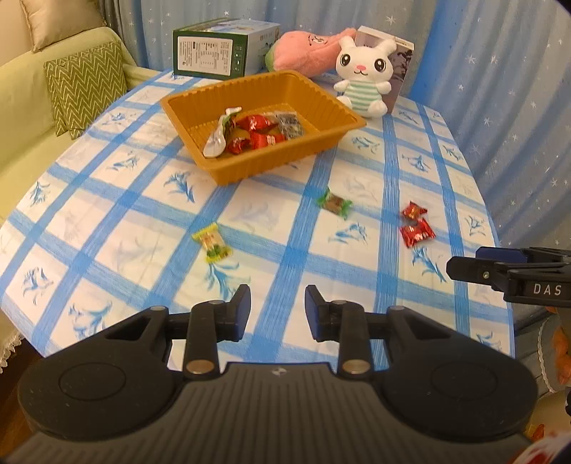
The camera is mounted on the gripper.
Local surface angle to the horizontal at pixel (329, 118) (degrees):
76
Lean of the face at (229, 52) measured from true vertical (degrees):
3
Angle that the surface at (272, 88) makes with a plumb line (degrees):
14
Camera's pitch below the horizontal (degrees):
54
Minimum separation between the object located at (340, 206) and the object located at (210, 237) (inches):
5.2
